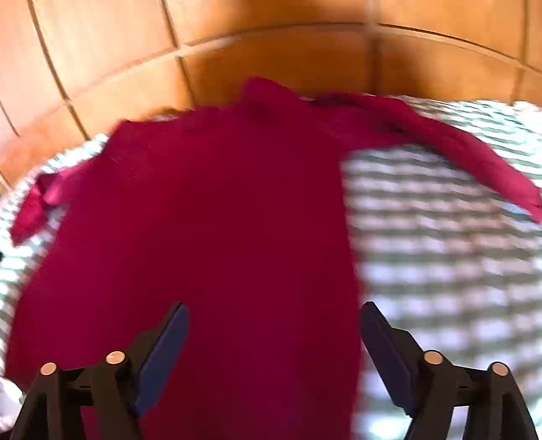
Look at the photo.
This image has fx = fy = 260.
What is the depth value of the green-and-white checked cover at pixel (x=463, y=252)? About 0.203m.
Point (x=413, y=77) vs the crimson long-sleeved garment at pixel (x=208, y=227): is the first one nearer the camera? Return a boolean. False
Point (x=101, y=109) is further than point (x=413, y=115) by how much? By about 0.238m.
Assess if point (x=284, y=412) is at a larger distance from the camera than point (x=169, y=297). Return a boolean. False
Which is closest to the camera between point (x=468, y=229) and point (x=123, y=67)? Pretty sure it's point (x=468, y=229).
Measure the straight-line distance from point (x=284, y=412) to point (x=413, y=77). That's roughly 0.615m.
Length of the straight line joining the green-and-white checked cover at pixel (x=463, y=252) and point (x=101, y=109)? approx 0.810m
